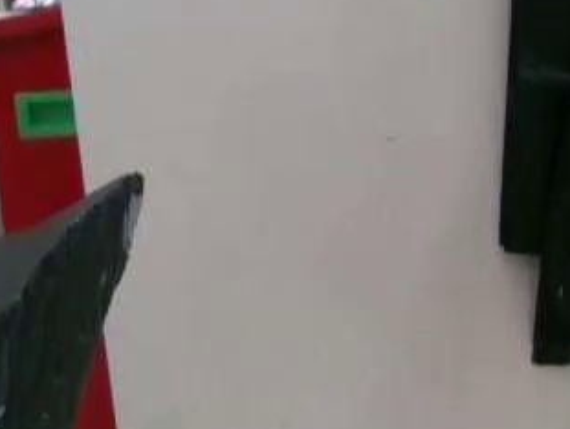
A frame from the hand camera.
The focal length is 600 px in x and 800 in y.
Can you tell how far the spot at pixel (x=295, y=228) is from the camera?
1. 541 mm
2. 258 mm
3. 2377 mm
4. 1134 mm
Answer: 1
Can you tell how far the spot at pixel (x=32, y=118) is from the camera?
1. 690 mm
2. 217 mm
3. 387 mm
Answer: 1
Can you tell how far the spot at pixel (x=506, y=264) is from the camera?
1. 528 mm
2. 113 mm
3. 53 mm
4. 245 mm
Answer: 1
